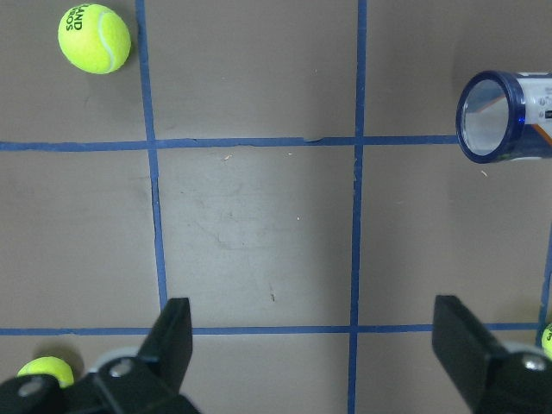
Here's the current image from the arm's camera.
> Do you know how far the fingertips are from the yellow-green ball at column 92, row 34 (inches)? Roughly is fine.
around 14 inches
